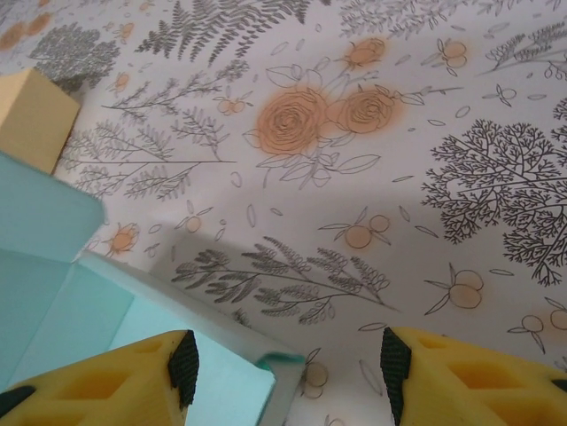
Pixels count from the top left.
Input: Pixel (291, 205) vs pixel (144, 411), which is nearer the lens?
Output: pixel (144, 411)
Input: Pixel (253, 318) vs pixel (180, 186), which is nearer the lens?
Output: pixel (253, 318)
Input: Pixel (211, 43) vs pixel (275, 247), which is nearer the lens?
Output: pixel (275, 247)
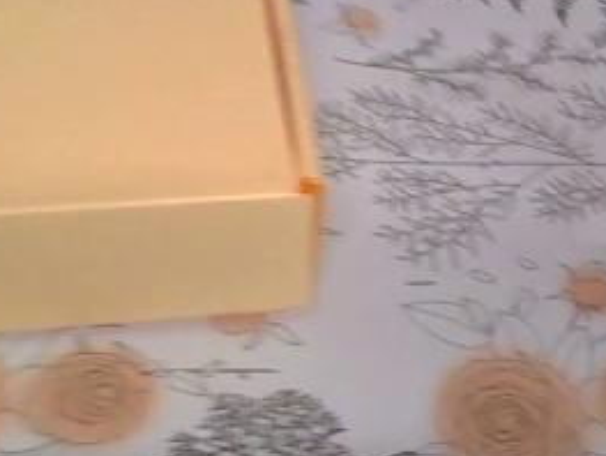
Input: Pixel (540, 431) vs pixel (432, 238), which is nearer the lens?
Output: pixel (540, 431)
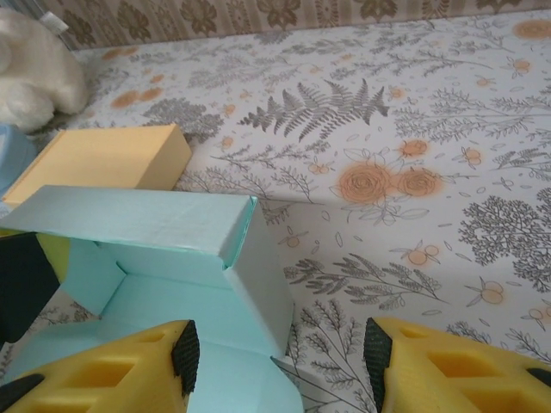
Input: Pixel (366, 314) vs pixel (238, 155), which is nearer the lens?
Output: pixel (366, 314)
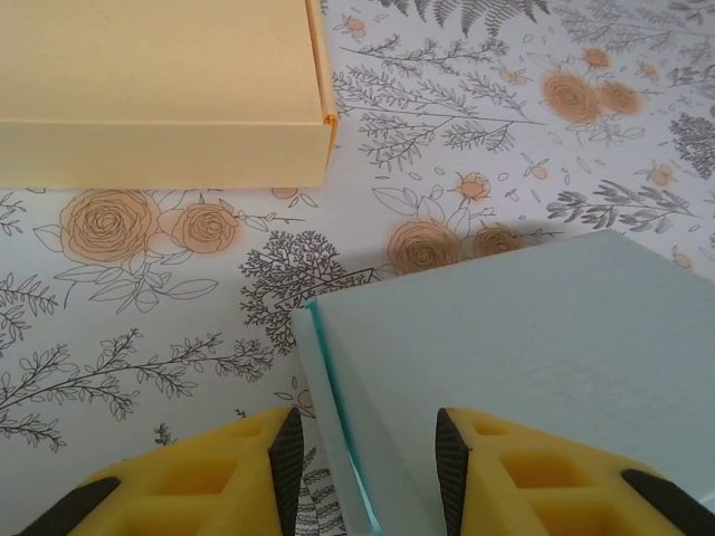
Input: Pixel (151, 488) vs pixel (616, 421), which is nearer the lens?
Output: pixel (151, 488)
